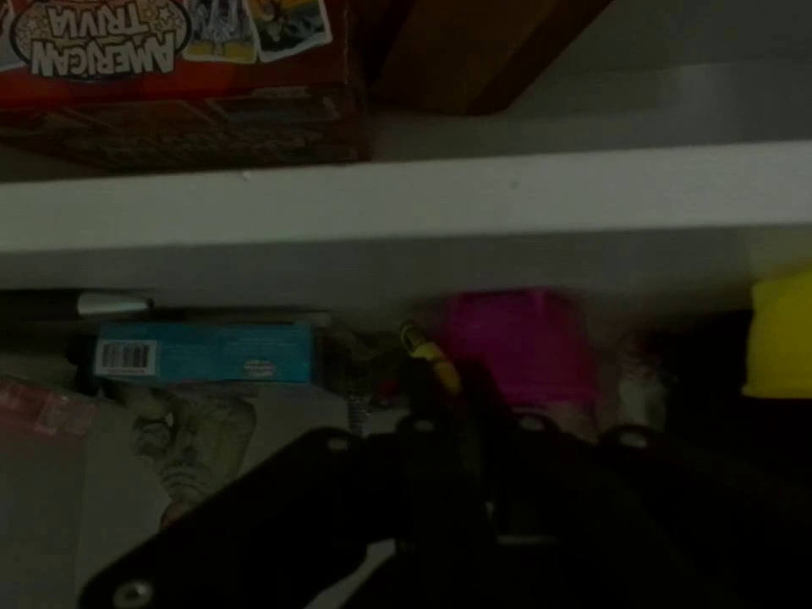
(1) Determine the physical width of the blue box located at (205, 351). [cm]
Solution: About 2.2 centimetres across.
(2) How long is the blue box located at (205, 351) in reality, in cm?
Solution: My estimate is 8.7 centimetres.
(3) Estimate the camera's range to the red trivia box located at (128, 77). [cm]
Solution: Somewhere near 34.1 centimetres.
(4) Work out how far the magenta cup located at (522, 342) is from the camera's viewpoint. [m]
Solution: The camera is 0.198 metres from the magenta cup located at (522, 342).
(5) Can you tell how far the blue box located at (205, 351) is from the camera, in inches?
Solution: It's 9.3 inches away.
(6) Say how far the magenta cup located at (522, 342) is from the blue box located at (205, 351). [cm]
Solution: Best guess: 11.5 centimetres.
